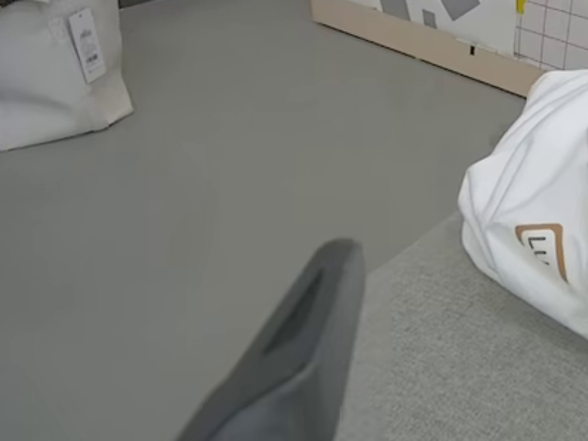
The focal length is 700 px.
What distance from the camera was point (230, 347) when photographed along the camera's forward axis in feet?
2.75

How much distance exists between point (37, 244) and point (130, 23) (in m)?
0.90

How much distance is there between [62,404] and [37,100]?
60.5cm

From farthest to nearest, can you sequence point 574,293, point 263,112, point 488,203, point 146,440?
point 263,112
point 146,440
point 488,203
point 574,293

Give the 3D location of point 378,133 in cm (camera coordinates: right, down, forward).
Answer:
(14.7, -15.3, 122.4)

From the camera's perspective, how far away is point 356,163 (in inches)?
45.24

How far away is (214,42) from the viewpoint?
5.448 feet

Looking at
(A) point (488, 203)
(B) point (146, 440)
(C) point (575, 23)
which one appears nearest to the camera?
(A) point (488, 203)

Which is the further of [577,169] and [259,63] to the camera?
[259,63]

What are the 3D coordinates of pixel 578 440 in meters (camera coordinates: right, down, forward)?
(0.103, 0.082, 0.241)

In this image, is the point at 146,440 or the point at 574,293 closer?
the point at 574,293

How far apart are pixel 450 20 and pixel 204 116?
49.3 cm

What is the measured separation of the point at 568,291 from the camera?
266mm

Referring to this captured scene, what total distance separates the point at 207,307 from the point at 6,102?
22.34 inches

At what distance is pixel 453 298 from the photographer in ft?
1.05

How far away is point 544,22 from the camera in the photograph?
3.771 ft

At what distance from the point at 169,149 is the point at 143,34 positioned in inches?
23.38

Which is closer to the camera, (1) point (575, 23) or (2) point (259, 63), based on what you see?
(1) point (575, 23)

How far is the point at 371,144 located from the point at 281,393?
1.13m

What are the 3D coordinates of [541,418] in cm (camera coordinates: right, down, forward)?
(9.2, 7.6, 25.2)

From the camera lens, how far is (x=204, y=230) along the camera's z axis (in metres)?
1.04

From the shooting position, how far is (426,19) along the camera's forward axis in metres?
1.37

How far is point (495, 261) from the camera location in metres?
0.30
